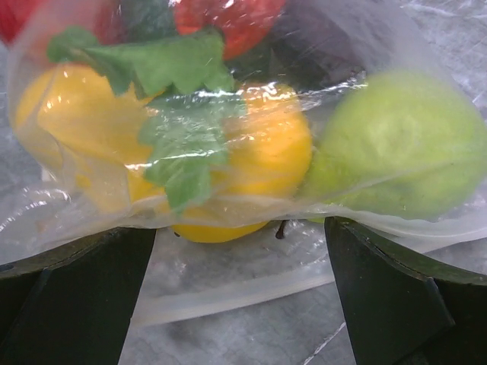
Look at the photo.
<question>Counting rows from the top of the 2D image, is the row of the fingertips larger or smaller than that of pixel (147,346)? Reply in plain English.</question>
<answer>The row number is smaller for the fingertips.</answer>
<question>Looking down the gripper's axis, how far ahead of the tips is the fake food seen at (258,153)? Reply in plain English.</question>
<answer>The forward offset of the fake food seen at (258,153) from the gripper's fingertips along the approach axis is 0.6 cm.</answer>
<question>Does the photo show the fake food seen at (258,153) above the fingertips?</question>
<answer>Yes.</answer>
